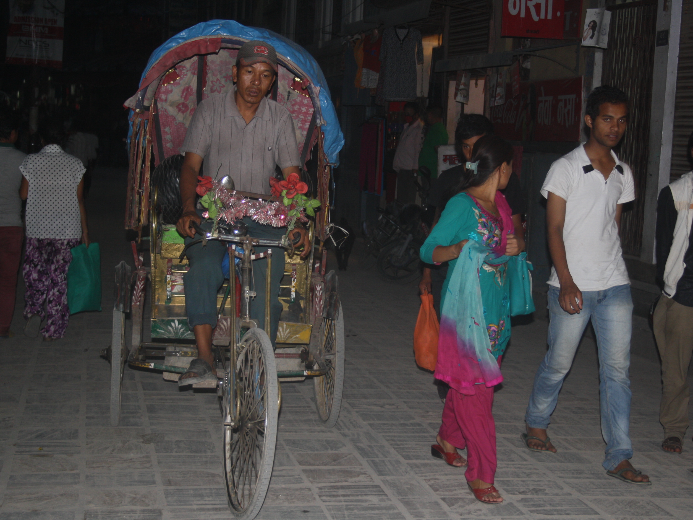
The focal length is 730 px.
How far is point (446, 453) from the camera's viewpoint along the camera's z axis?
4.46 m

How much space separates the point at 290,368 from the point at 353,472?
0.81m

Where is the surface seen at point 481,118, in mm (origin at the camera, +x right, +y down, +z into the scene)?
(949, -993, 5137)

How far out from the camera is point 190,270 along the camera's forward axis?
169 inches

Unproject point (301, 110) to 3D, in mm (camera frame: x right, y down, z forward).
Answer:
(-356, -1186, 5837)

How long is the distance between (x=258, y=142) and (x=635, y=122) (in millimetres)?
5587

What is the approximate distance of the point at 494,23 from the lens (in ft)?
38.1

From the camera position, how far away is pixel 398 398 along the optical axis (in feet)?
18.9

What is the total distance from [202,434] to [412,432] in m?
1.41

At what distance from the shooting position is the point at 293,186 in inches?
153

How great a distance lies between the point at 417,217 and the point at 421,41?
12.9 ft

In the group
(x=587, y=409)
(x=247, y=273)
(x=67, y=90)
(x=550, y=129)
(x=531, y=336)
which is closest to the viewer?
(x=247, y=273)

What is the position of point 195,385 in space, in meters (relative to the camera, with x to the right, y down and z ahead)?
(-0.84, 0.69, 4.05)

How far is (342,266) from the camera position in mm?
12188

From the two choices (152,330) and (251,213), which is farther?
(152,330)

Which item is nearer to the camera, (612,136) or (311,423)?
(612,136)

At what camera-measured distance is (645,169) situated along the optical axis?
330 inches

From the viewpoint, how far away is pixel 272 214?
3896 mm

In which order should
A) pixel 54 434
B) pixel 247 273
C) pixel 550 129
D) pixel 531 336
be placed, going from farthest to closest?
pixel 550 129
pixel 531 336
pixel 54 434
pixel 247 273

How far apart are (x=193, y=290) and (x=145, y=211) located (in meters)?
1.09

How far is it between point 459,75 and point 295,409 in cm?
804

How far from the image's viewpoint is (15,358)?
20.9 ft
